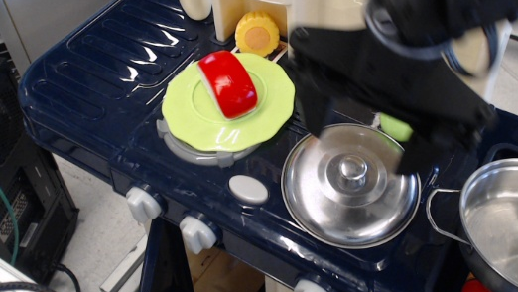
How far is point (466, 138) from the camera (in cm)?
28.7
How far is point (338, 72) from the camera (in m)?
0.280
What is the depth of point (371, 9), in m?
0.240
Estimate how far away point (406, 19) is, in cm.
22.8
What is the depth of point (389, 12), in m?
0.239
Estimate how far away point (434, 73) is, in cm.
28.2
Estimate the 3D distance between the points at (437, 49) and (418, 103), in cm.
4.5
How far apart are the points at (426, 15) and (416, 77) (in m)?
0.043
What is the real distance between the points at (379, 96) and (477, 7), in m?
0.074
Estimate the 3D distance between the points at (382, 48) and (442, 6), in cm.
3.9
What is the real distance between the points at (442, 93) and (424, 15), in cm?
6.7
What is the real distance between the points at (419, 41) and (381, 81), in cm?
4.0
